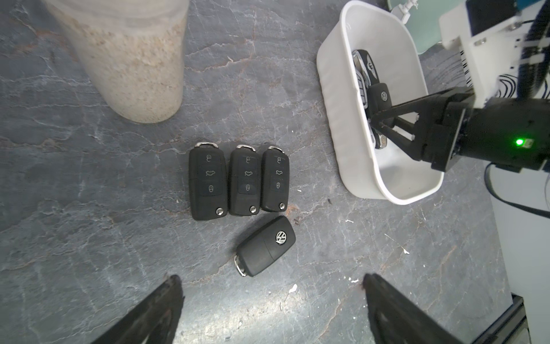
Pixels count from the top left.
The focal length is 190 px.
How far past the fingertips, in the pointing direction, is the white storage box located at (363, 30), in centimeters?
The white storage box located at (363, 30): 28 centimeters.
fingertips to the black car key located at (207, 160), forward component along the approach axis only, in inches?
About 4 inches, forward only.
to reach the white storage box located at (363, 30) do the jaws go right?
yes
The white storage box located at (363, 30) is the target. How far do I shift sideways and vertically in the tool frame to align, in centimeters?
Move the gripper 14 centimeters right and 14 centimeters up.
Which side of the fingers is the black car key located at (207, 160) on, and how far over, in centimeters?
It comes to 6 centimeters left.
